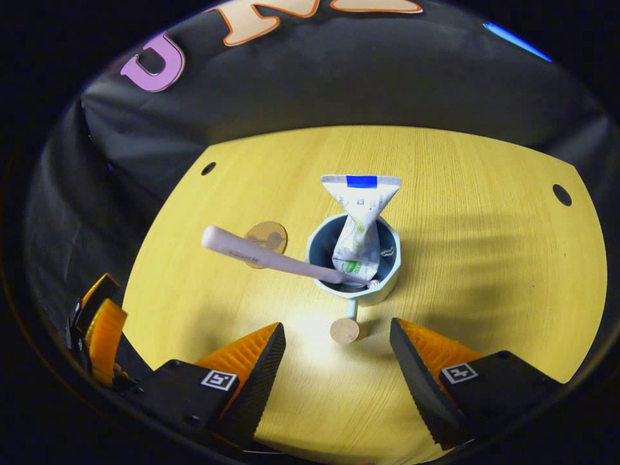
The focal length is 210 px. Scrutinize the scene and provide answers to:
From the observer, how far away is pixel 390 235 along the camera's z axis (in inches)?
6.11

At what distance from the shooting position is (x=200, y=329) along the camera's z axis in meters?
0.283

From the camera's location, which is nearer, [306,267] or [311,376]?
[306,267]

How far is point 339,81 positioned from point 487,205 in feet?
1.185

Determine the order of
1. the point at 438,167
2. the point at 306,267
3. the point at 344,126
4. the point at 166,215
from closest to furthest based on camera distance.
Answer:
the point at 306,267
the point at 438,167
the point at 344,126
the point at 166,215

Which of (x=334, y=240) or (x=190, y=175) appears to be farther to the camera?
(x=190, y=175)

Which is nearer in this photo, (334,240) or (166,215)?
(334,240)

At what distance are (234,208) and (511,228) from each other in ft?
1.547

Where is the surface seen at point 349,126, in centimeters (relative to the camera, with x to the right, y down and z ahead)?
(8.0, -27.2, 40.6)

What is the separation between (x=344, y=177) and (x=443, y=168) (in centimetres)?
26.7

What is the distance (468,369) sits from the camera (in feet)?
0.166

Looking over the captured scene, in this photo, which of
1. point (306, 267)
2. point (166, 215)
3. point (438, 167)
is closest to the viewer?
point (306, 267)

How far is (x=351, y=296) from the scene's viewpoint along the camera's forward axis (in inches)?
5.48

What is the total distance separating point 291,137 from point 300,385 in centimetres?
53.7

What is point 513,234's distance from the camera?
0.600ft

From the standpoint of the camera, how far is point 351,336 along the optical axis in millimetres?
124

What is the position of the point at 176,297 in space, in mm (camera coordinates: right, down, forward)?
(-280, 145, 344)

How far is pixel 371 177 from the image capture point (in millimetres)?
113

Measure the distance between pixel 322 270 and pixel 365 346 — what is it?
0.132 meters

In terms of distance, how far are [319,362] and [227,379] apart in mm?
177

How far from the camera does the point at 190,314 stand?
308 mm

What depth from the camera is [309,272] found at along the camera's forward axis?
144 millimetres

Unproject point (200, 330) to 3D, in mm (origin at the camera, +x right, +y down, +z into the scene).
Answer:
(-193, 185, 281)
